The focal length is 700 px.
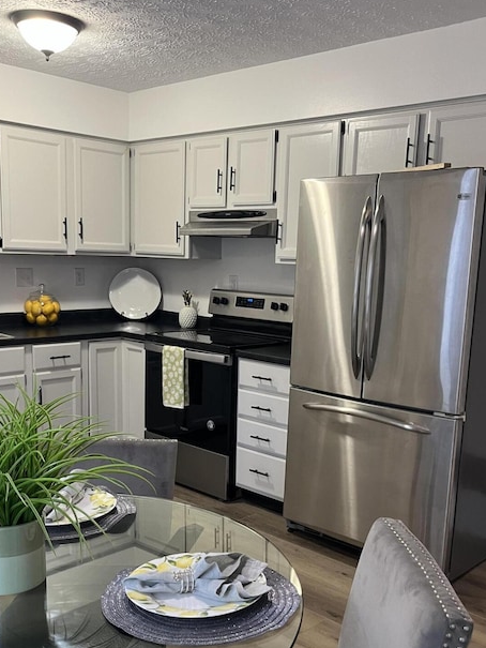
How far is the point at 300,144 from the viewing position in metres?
3.86

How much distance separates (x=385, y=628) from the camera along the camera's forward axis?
1299 millimetres

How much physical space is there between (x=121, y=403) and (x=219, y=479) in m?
1.03

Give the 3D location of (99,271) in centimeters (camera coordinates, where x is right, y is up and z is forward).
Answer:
(-106, 38, 518)

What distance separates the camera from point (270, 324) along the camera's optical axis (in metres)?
4.39

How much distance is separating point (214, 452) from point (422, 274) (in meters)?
1.71

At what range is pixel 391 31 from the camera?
3357 millimetres

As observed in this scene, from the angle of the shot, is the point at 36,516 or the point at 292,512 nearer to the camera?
the point at 36,516

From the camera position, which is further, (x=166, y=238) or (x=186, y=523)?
(x=166, y=238)

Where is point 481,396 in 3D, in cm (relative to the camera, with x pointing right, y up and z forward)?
(103, -32, 300)

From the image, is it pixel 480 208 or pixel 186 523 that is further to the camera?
pixel 480 208

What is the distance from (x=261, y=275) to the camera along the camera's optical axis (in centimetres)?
454

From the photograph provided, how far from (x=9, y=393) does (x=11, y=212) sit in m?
1.11

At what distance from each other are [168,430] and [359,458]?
4.91ft

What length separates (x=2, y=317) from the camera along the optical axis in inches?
181

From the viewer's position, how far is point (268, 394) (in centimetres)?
375

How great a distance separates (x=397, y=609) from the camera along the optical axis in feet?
4.18

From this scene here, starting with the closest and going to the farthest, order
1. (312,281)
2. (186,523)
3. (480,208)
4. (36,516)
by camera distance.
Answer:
1. (36,516)
2. (186,523)
3. (480,208)
4. (312,281)

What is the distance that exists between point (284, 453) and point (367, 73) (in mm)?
1981

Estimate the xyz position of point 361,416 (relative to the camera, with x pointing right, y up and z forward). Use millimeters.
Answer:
(541, -422, 3163)

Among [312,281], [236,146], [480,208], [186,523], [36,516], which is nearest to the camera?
[36,516]

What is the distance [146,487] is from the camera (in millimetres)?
2387

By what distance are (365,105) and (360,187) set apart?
0.66 m
